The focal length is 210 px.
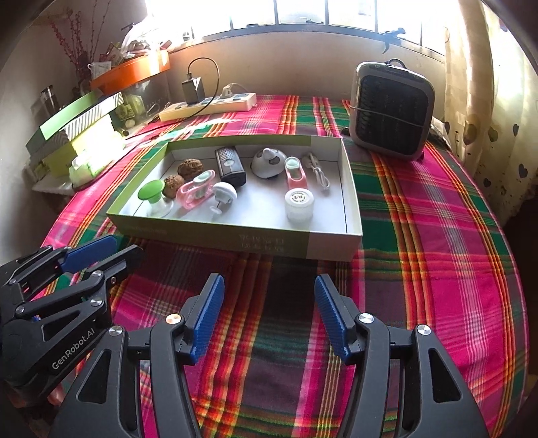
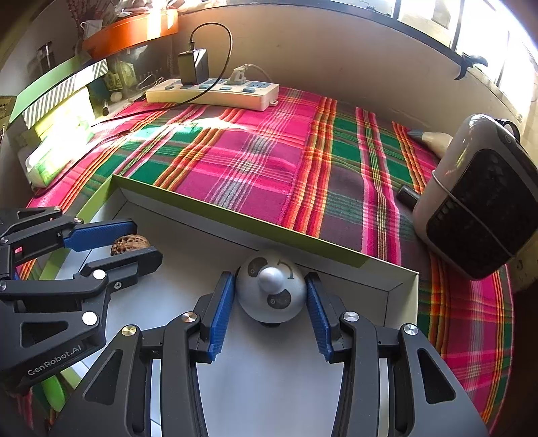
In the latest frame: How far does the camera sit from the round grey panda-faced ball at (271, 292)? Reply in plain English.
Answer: The round grey panda-faced ball at (271, 292) sits 4.2 in from the camera.
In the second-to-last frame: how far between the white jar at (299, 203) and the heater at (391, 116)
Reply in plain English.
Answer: The distance from the white jar at (299, 203) to the heater at (391, 116) is 7.2 in.
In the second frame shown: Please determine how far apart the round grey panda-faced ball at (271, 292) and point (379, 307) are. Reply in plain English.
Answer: The distance separating the round grey panda-faced ball at (271, 292) and point (379, 307) is roughly 3.2 in.
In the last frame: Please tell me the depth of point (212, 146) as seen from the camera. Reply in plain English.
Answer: Point (212, 146) is at a depth of 8.4 in.
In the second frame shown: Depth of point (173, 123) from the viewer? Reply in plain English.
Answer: From the look of it, point (173, 123) is 9.8 in from the camera.
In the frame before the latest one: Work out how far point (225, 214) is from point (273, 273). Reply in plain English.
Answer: Taking depth into account, point (225, 214) and point (273, 273) are 3.1 in apart.
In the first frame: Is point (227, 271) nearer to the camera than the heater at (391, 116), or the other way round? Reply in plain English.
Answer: Between the heater at (391, 116) and point (227, 271), the one that comes first in depth is point (227, 271).
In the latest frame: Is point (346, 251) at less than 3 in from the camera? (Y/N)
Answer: N
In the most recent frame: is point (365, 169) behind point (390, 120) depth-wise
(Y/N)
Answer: N
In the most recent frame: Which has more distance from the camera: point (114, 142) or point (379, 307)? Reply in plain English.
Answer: Between point (379, 307) and point (114, 142), the object deeper in the scene is point (114, 142).
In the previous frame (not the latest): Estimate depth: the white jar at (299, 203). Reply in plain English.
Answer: The distance from the camera to the white jar at (299, 203) is 7.0 in.
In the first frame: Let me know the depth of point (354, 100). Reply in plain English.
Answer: The depth of point (354, 100) is 9.0 in.
